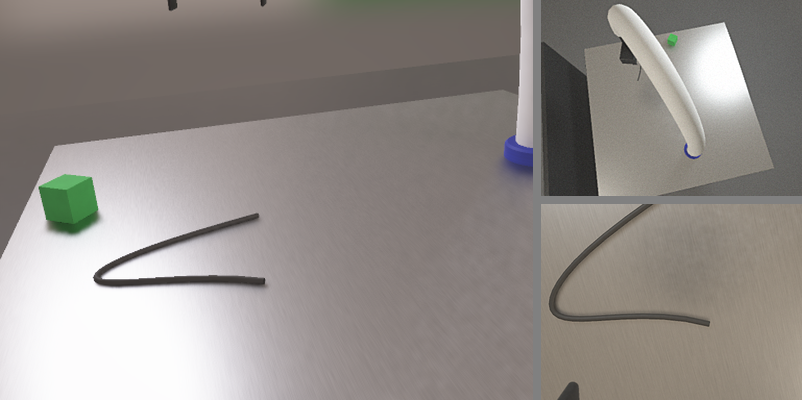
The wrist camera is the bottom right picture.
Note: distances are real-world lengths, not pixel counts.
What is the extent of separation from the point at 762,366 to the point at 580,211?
0.813 ft

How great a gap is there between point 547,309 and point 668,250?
0.468ft

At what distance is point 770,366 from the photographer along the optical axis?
338mm

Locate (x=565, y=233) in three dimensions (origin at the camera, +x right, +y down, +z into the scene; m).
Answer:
(-0.107, -0.069, 0.318)

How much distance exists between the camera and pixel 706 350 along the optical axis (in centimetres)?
33.7

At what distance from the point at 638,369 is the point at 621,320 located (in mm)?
57

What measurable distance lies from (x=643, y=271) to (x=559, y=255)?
0.088 meters

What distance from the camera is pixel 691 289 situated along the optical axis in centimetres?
32.5

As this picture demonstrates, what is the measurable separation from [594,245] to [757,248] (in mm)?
162

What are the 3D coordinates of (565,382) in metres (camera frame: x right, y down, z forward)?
(-0.117, 0.089, 0.349)

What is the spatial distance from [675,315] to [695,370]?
65mm

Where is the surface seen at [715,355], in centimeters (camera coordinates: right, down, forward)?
(4.7, 5.7, 33.8)

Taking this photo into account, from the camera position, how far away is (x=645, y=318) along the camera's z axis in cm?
32.7

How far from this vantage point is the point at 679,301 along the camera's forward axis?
0.328 m

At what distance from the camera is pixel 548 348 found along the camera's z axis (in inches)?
13.47

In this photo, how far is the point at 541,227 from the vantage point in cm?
31.8

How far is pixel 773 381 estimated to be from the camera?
34.2 cm

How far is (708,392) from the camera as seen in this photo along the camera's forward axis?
1.137 ft
